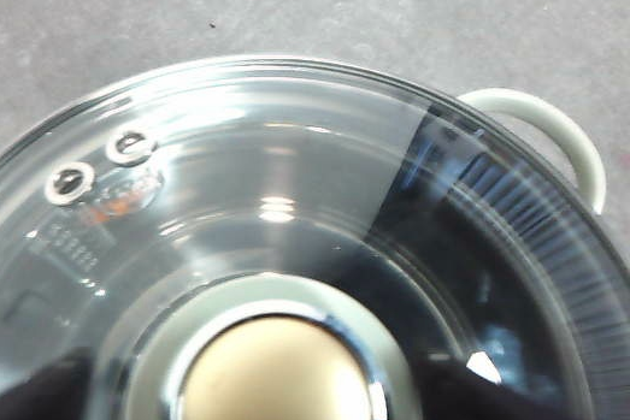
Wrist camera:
Measured left/right from the fingertips, the lid sits 1.6 centimeters left.
